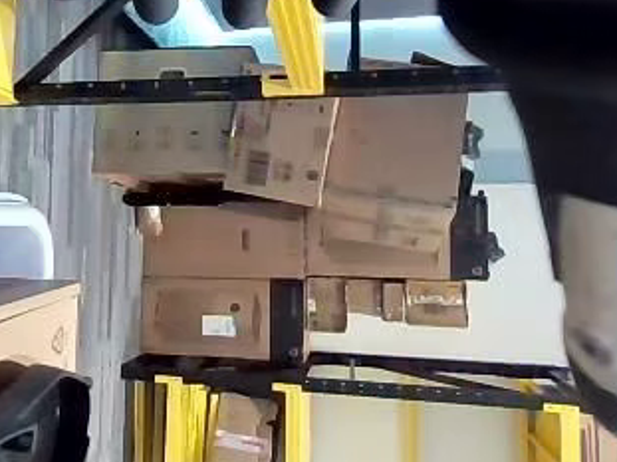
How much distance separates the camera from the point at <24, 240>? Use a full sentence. The estimated depth of the point at <24, 240> from the camera is 0.47 m.
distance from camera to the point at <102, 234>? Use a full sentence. By my estimate, the point at <102, 234> is 1.35 m from the camera.
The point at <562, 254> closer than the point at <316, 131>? yes
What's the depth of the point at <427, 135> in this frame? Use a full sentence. In camera coordinates, the point at <427, 135> has a depth of 1.38 m.
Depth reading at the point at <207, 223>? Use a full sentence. From the viewpoint of this photo, the point at <207, 223> is 1.62 m away.
